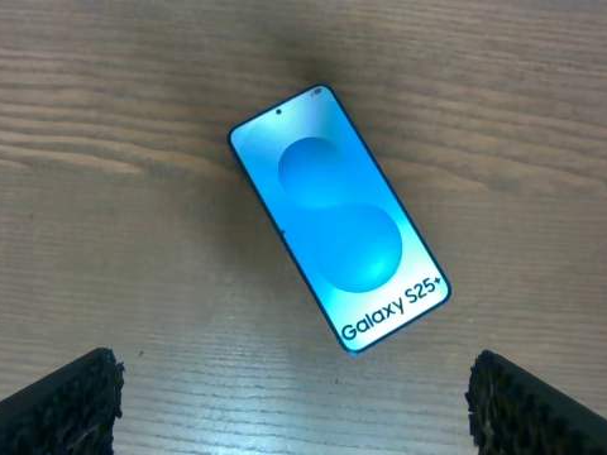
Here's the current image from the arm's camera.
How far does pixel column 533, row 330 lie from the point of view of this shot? 0.256 metres.
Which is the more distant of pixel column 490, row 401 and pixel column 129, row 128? Pixel column 129, row 128.
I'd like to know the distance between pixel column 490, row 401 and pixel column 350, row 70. 0.241 metres.
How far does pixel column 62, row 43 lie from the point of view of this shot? 0.275 metres.
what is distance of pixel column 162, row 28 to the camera 0.279 metres.
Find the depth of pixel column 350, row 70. 0.279 metres.
